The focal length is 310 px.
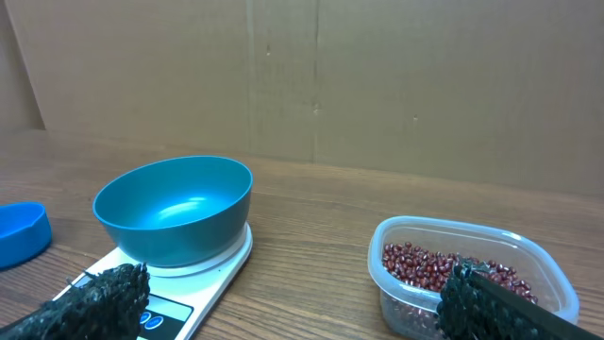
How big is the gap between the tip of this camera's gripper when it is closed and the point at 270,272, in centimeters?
28.4

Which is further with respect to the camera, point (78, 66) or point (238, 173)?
point (78, 66)

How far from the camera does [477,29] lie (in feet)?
1.605

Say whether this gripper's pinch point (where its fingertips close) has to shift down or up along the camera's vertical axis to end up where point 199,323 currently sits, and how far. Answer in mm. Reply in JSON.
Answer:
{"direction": "down", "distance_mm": 118}

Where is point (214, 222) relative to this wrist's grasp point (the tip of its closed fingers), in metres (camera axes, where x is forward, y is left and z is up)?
(0.197, 0.081, -0.017)

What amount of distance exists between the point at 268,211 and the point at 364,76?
30.4 cm

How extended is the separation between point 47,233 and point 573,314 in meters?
0.559

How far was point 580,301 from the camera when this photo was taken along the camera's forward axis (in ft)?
1.058

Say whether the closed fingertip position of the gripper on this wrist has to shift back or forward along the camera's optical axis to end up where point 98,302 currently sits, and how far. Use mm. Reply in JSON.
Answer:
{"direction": "back", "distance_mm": 23}

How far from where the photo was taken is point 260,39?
601mm

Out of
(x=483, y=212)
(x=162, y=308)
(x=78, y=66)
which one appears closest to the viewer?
(x=162, y=308)

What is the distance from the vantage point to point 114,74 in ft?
2.424

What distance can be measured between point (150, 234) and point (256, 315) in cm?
13.1

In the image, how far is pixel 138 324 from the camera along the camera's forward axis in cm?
9.1

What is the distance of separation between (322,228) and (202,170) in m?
0.188

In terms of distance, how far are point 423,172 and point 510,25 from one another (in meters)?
0.278

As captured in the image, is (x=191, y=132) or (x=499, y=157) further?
(x=191, y=132)

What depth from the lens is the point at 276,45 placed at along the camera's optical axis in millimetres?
596

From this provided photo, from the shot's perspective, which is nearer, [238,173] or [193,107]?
[238,173]

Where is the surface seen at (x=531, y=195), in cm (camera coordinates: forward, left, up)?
(53.0, -40.6, -4.8)

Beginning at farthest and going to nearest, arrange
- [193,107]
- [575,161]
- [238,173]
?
[193,107] > [575,161] > [238,173]

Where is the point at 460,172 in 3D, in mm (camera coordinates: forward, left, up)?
(578, -305, -8)

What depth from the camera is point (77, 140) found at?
2.643 feet

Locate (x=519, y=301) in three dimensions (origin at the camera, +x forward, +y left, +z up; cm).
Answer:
(6.9, -5.0, -3.0)

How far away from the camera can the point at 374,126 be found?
0.596m

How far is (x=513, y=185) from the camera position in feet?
1.831

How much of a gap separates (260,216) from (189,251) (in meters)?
0.182
